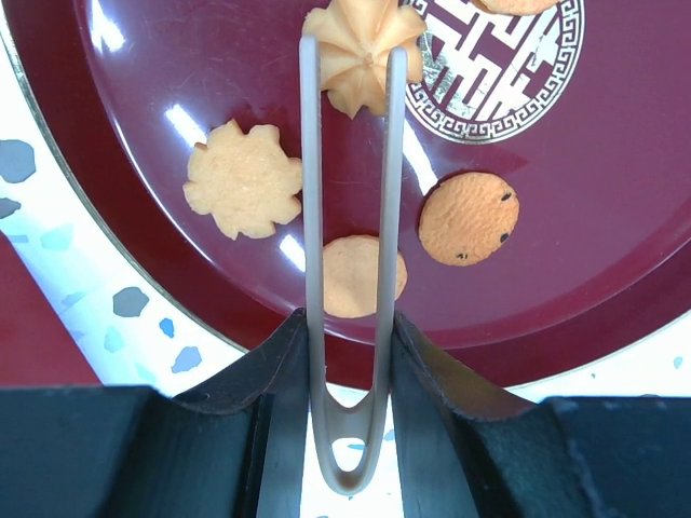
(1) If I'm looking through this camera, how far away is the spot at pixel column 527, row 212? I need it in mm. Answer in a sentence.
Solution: The spot at pixel column 527, row 212 is at a depth of 187mm.
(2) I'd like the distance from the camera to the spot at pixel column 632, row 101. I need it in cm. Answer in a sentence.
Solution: The depth of the spot at pixel column 632, row 101 is 16.8cm.
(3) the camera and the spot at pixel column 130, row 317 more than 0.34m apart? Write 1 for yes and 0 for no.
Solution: 0
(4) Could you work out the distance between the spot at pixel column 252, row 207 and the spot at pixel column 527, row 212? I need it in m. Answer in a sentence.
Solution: The vector from the spot at pixel column 252, row 207 to the spot at pixel column 527, row 212 has a length of 0.118m.
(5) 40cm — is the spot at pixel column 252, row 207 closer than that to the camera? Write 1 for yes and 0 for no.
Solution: 1
